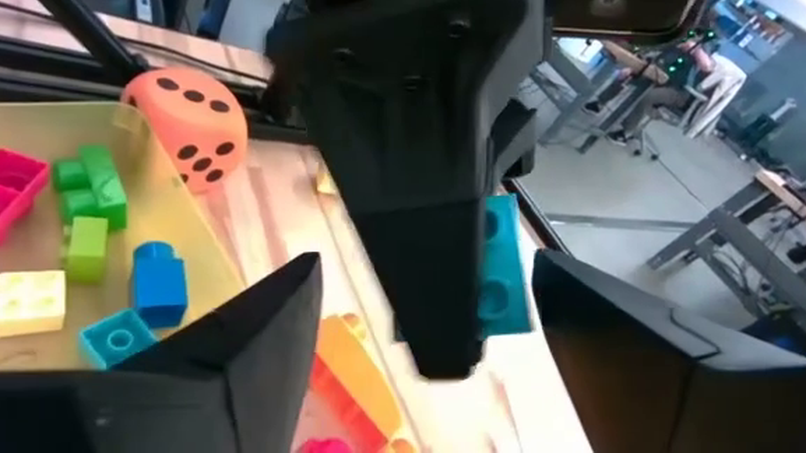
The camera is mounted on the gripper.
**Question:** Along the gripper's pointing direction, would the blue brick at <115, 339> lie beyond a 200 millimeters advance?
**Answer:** no

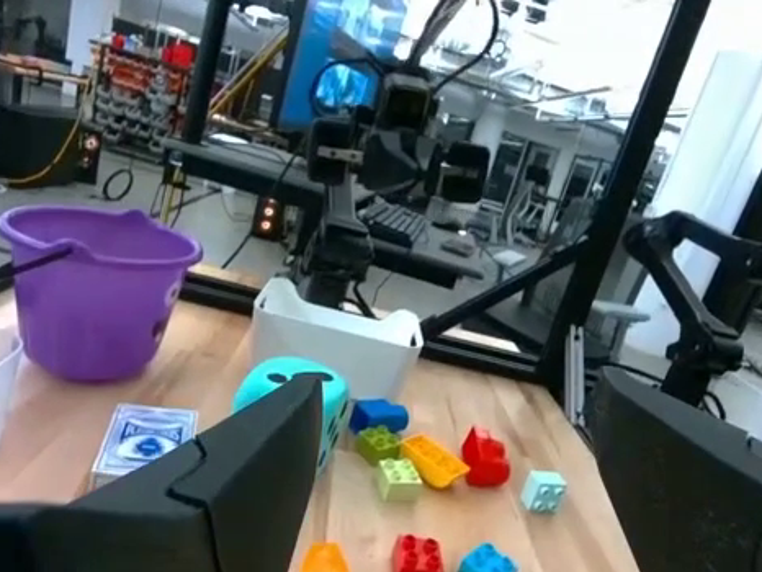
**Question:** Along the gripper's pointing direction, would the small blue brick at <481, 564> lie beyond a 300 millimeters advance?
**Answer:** no

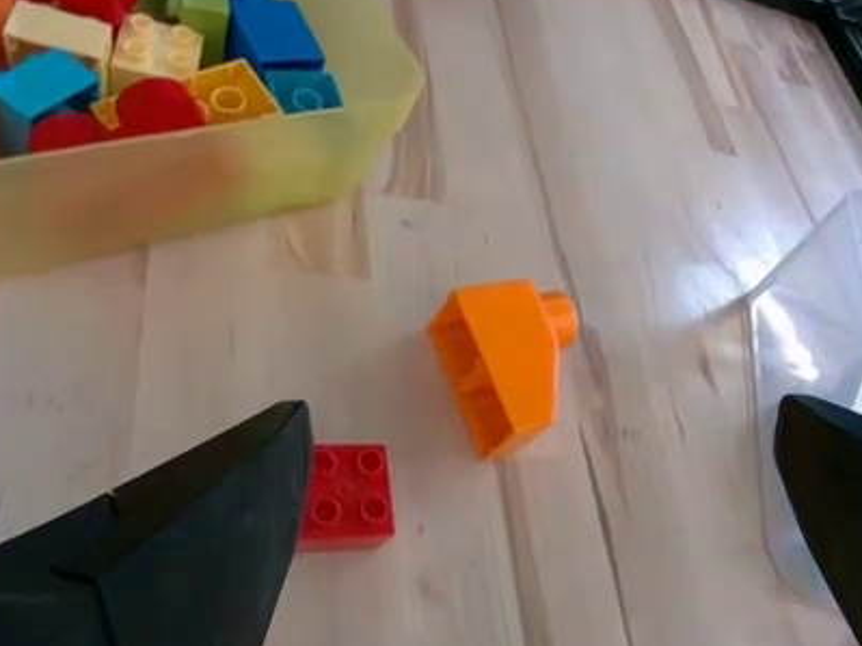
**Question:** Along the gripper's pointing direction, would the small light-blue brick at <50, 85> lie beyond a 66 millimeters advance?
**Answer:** yes

